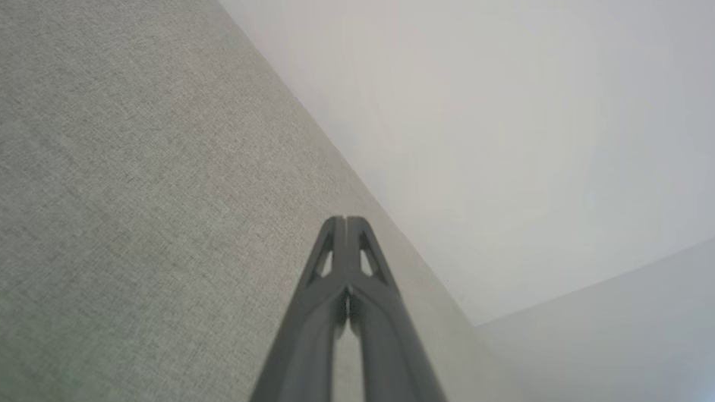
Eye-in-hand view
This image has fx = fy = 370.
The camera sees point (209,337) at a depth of 19.6 cm.
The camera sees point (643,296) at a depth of 81.4 cm.
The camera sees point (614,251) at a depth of 74.2 cm.
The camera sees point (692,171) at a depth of 61.2 cm.
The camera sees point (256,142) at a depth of 29.9 cm.
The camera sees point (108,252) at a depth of 17.1 cm.
